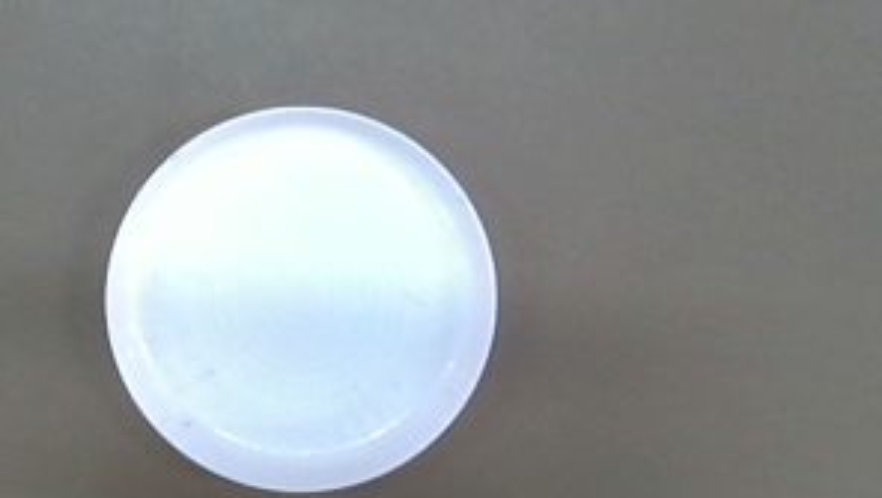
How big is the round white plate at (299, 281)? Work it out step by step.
Real span ≈ 18.4 cm
Edge pixels: (108, 299), (496, 299)
Apparent span = 496 - 108 = 388 px
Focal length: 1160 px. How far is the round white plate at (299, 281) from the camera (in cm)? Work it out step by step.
Distance = focal length × real span / apparent span = 1160 × 18.4 / 388 = 55.0 cm
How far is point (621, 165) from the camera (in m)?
0.555
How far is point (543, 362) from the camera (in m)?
0.571
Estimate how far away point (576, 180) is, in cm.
55.6
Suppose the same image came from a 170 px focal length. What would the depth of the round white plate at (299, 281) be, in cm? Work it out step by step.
Distance = focal length × real span / apparent span = 170 × 18.4 / 388 = 8.1 cm
